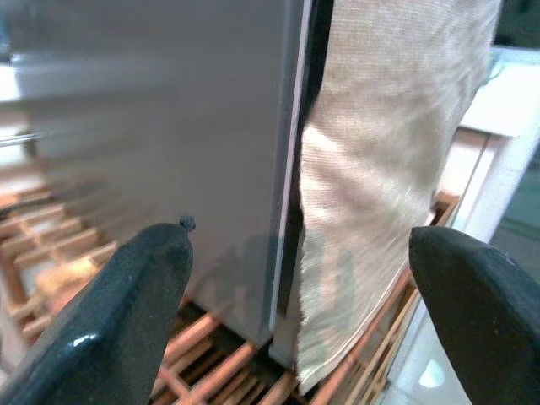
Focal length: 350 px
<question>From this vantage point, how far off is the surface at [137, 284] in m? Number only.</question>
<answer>0.066</answer>
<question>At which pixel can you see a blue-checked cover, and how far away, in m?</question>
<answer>Not in the image</answer>
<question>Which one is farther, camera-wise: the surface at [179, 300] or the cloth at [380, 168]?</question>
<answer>cloth at [380, 168]</answer>
